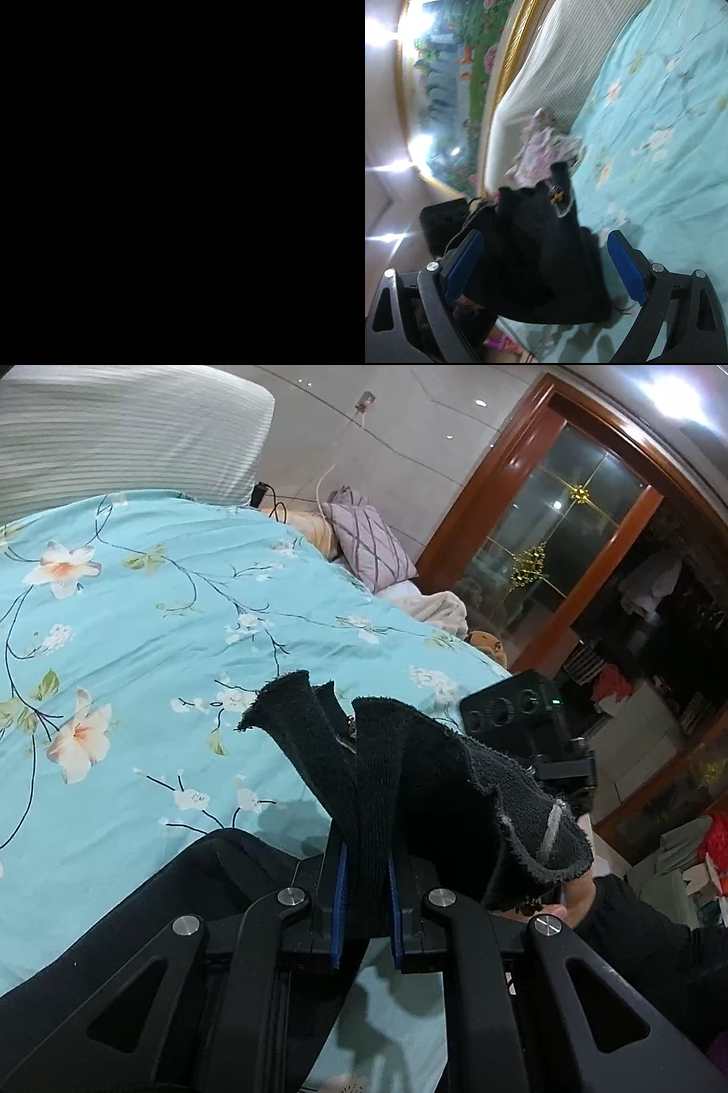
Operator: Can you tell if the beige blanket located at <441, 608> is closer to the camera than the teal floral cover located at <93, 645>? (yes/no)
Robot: no
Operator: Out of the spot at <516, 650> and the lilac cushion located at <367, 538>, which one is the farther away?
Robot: the spot at <516, 650>
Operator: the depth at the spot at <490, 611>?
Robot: 224.9 cm
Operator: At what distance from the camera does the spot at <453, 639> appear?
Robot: 58.1 cm
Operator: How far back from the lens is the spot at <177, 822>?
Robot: 19.3 cm
